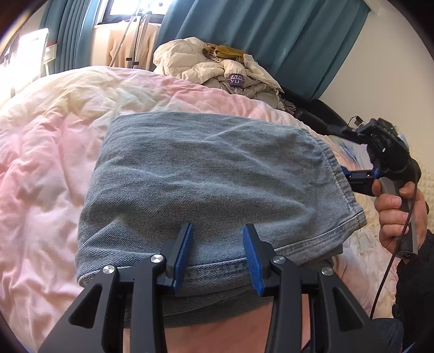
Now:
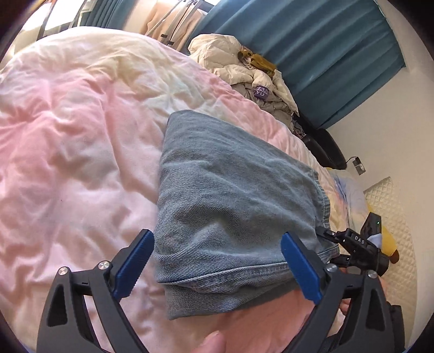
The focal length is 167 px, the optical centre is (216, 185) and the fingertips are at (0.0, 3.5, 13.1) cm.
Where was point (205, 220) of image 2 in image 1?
[109, 217]
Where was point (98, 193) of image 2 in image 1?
[50, 213]
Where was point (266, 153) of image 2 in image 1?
[216, 126]
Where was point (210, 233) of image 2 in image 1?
[106, 229]
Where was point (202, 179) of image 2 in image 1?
[106, 176]
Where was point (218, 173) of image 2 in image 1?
[130, 164]
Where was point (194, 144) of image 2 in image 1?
[113, 144]
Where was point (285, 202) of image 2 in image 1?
[242, 177]
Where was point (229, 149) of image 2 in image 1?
[149, 136]
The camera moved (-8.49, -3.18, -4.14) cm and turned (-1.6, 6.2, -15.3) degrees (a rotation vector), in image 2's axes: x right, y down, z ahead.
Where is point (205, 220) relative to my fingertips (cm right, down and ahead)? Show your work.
In image 1: (109, 217)
Lens distortion: too large to triangulate
Depth ≈ 13.0 cm
Right of the camera = (x − centre x) × depth ÷ focal length = (205 − 216) × 13.0 ÷ 167 = -0.9 cm
Down from the camera = (y − centre y) × depth ÷ focal length = (220 − 185) × 13.0 ÷ 167 = 2.7 cm
Offset = (right, down, depth) − fingertips = (-0.9, 2.7, 13.0) − (0.0, 3.5, 13.1) = (-0.9, -0.8, -0.1) cm
Between the fingers? yes
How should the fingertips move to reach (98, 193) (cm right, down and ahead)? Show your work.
In image 1: (50, 213)
Lens distortion: too large to triangulate
Depth ≈ 13.7 cm
Right of the camera ≈ -11.8 cm
Down from the camera ≈ 0.8 cm
Offset = (right, down, depth) − fingertips = (-11.8, 0.8, 13.7) − (0.0, 3.5, 13.1) = (-11.8, -2.7, 0.6) cm
Between the fingers? no
